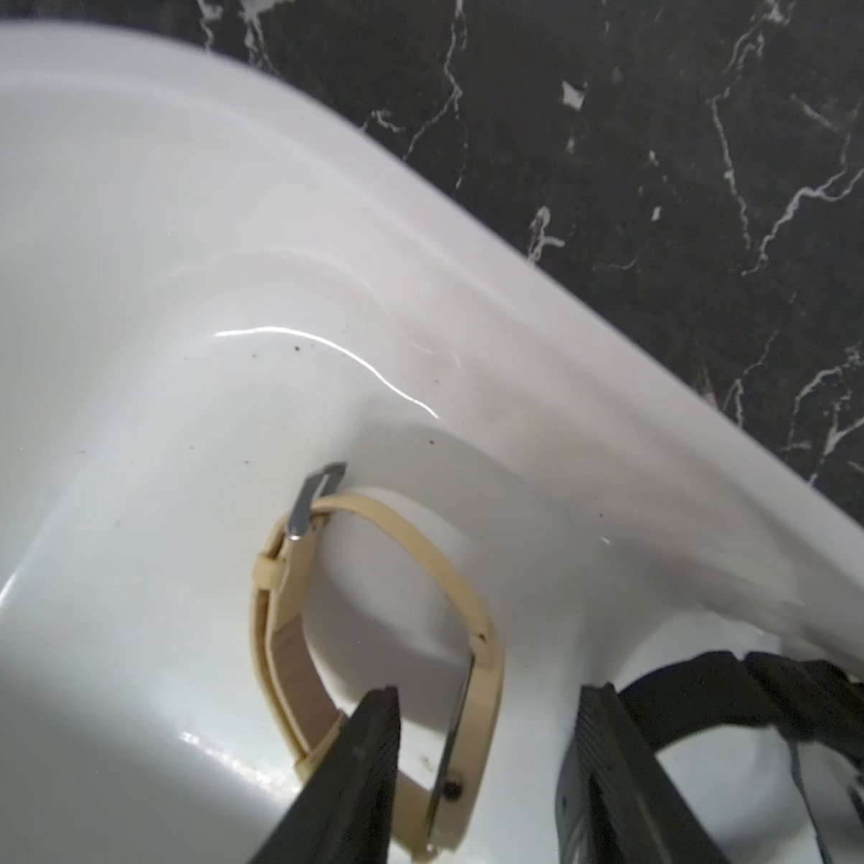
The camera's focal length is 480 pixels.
### After rotating the picture a whole turn, is the beige watch at pixel (280, 657) on the right or left of the black watch at pixel (793, 688)?
Left.

### Horizontally speaking, is the beige watch at pixel (280, 657) between the black watch at pixel (793, 688) and the right edge of the image?
No.

